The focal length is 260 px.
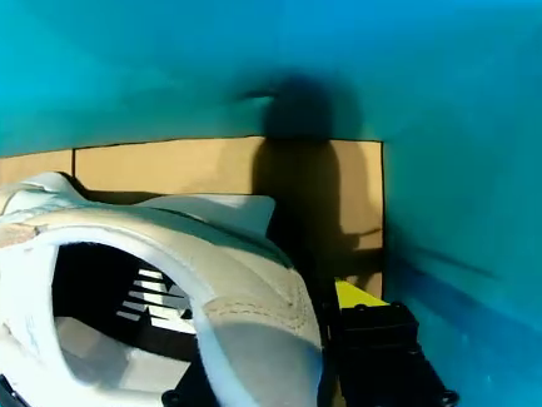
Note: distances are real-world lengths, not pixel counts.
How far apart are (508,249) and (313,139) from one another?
117mm

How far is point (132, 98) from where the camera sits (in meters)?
0.09

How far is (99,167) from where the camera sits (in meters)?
0.15

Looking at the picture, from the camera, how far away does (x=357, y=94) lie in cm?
8.9

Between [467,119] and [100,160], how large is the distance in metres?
0.20

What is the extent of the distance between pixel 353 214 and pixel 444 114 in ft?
0.27

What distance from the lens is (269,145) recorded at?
149mm

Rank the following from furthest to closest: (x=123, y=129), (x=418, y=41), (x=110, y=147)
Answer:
(x=110, y=147)
(x=123, y=129)
(x=418, y=41)

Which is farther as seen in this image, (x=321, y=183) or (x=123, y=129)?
(x=321, y=183)

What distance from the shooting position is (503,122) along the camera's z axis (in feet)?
0.17

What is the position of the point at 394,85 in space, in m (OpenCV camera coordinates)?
(0.043, -0.042, 0.079)

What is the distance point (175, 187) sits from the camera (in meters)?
0.15

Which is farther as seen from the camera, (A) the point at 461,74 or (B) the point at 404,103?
(B) the point at 404,103

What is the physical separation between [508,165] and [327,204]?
105 millimetres

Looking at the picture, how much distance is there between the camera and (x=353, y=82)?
0.262ft

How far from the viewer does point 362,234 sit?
15.2cm

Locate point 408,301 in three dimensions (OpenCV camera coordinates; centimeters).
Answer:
(7.3, 5.6, 12.4)
